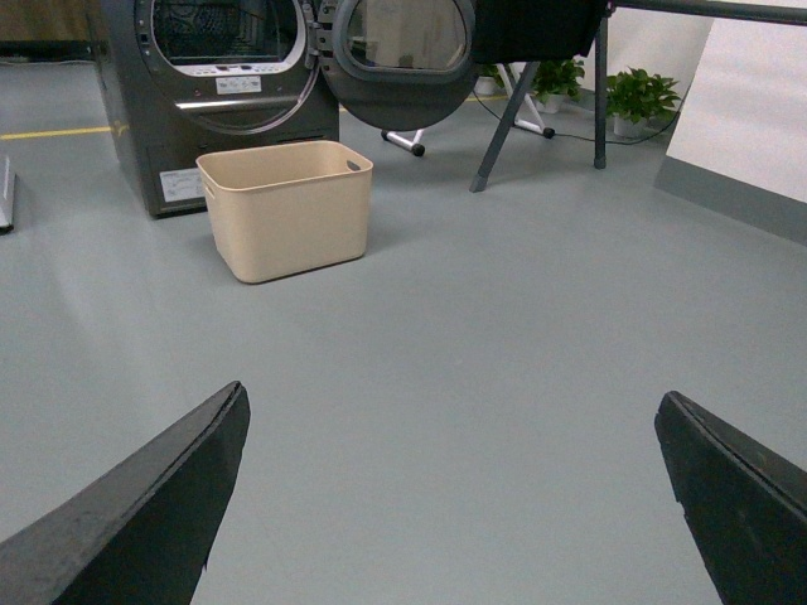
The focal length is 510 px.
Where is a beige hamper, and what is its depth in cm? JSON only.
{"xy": [259, 208], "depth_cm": 109.2}
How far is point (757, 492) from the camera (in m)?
0.075
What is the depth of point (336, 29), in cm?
131.6
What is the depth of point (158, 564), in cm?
7.2
